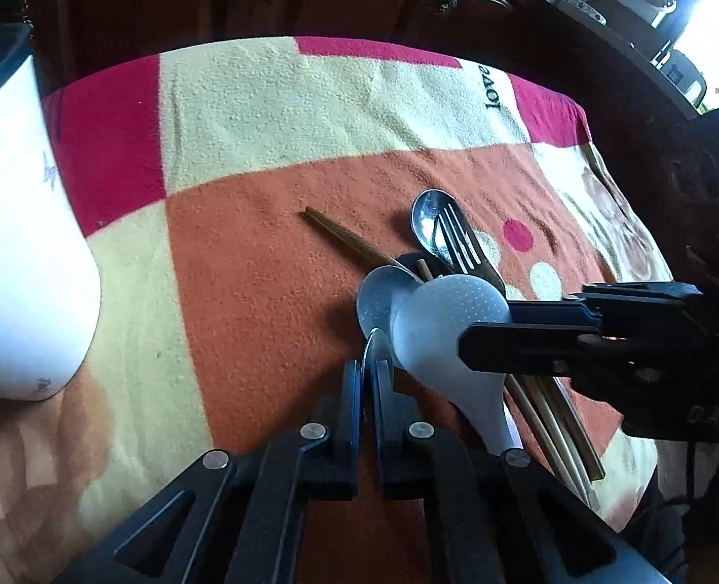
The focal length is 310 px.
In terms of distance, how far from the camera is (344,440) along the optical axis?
7.8 cm

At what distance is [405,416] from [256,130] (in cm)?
16.9

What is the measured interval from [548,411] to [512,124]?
27.6 cm

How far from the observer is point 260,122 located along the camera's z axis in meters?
0.162

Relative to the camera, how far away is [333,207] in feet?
0.553

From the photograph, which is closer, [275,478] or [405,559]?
[275,478]

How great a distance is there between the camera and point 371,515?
0.346 ft

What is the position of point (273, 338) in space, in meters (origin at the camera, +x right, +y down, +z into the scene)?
(-0.037, 0.020, 0.130)

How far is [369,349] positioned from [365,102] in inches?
6.77

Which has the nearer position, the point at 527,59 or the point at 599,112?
the point at 599,112

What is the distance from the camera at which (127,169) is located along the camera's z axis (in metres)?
0.128

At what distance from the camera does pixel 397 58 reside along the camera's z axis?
7.78 inches

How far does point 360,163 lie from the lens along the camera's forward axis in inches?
7.38

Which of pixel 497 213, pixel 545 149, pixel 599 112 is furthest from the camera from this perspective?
pixel 599 112

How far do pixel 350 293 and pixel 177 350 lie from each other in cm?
8.4

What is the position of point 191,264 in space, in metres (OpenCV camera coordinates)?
(-0.080, -0.013, 0.133)

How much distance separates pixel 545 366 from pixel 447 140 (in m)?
0.203

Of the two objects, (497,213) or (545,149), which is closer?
(497,213)

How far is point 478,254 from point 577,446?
13.5 cm

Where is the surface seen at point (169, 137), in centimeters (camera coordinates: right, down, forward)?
(-10.8, -8.8, 13.7)

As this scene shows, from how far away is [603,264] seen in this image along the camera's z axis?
237 mm

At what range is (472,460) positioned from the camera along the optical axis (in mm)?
71

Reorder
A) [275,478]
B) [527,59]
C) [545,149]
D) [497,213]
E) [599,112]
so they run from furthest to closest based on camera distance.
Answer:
[527,59] → [599,112] → [545,149] → [497,213] → [275,478]
